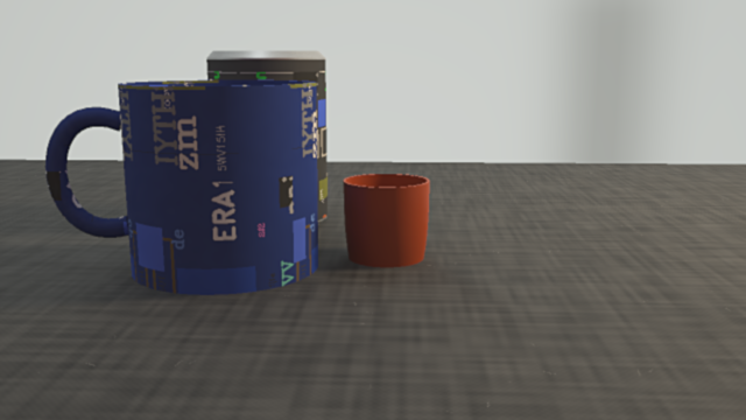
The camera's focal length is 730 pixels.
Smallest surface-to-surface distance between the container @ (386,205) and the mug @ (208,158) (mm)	14 millimeters
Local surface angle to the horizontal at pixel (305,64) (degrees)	89 deg
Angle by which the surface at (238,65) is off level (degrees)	90 deg
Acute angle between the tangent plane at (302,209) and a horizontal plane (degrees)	90 deg
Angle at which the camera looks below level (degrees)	12 deg
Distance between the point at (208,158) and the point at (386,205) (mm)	94 millimeters
